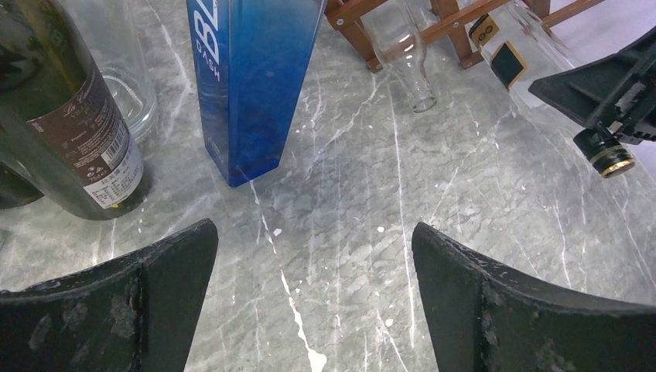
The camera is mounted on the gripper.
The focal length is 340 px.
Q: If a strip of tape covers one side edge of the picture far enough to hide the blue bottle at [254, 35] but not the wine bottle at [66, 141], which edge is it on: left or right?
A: right
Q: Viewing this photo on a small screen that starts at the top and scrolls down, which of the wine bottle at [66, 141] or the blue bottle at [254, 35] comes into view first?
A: the blue bottle
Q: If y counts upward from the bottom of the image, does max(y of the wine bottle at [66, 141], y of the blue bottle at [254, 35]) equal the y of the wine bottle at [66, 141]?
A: no
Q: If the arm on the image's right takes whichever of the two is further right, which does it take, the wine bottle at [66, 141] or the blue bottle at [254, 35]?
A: the blue bottle
